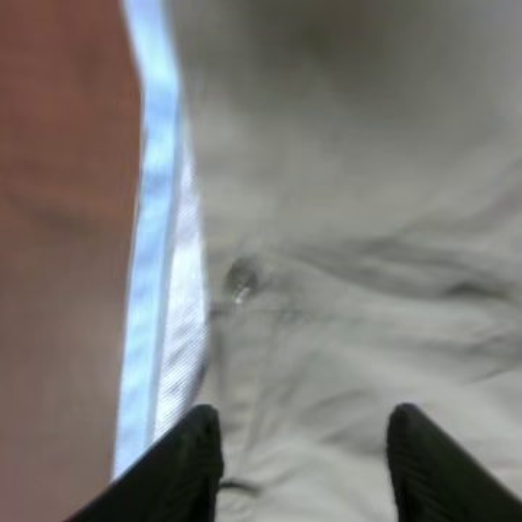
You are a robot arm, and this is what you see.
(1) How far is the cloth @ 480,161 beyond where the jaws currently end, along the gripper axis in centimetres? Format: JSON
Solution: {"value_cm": 15.9}
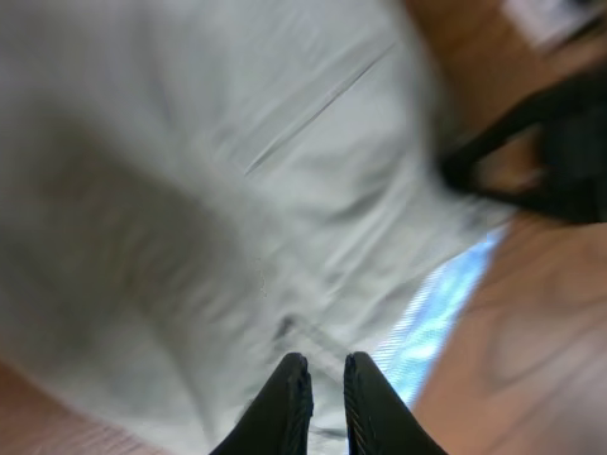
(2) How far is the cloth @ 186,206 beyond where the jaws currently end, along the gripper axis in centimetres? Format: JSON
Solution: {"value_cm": 11.3}
